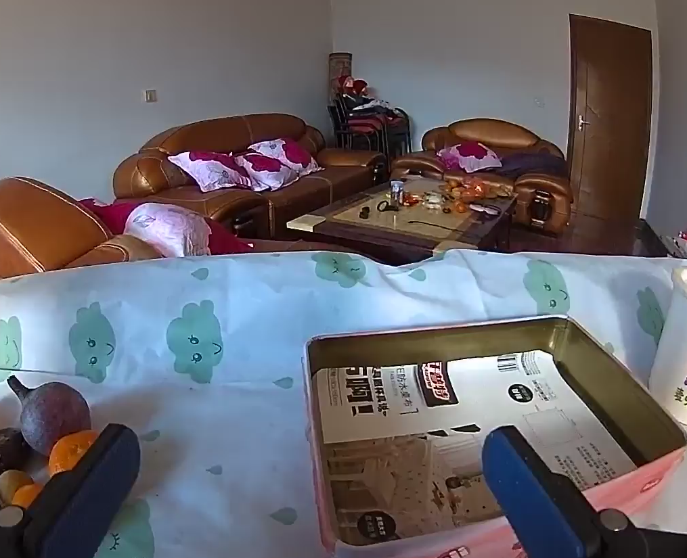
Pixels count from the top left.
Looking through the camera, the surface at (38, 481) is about 177 millimetres away.
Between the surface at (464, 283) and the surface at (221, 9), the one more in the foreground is the surface at (464, 283).
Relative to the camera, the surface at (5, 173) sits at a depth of 1649 millimetres.
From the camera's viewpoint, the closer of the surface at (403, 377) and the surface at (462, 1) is the surface at (403, 377).
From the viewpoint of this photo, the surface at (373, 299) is 297 millimetres away.
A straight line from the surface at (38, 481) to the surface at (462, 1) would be 4686 millimetres long.
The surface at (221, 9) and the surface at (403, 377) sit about 3518 millimetres from each other.
